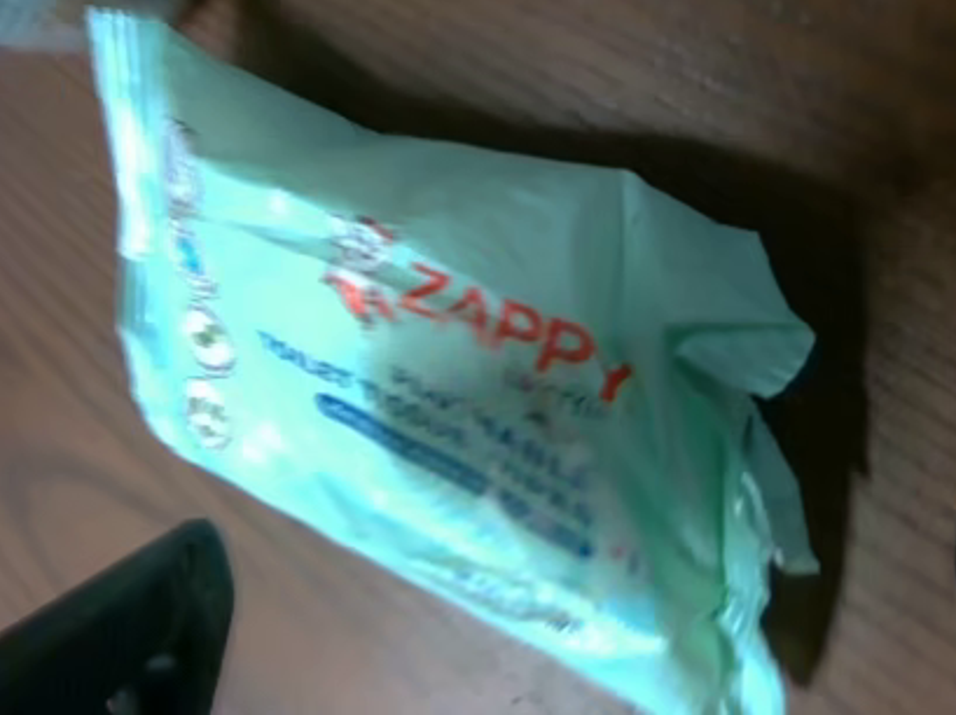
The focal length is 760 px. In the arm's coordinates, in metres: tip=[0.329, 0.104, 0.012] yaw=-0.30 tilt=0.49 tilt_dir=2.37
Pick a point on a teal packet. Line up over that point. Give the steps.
Teal packet: pixel (456, 342)
Where the gripper would land: (574, 565)
Offset right in the image ≈ -0.015 m
Offset up in the image ≈ 0.028 m
Image right, in the arm's axes = (cos(yaw), sin(yaw)) = (cos(-0.30), sin(-0.30)) = (0.955, -0.296)
Image up, in the arm's axes = (-sin(yaw), cos(yaw)) = (0.296, 0.955)
Move = offset right × image right + offset up × image up = -0.015 × (0.955, -0.296) + 0.028 × (0.296, 0.955) = (-0.006, 0.031) m
Goal = tip + move = (0.329, 0.104) + (-0.006, 0.031) = (0.323, 0.135) m
Distance to move = √((-0.006)² + 0.031²) = 0.032 m
Already lined up (within 0.02 m)? 0.032 ≥ 0.02, so no
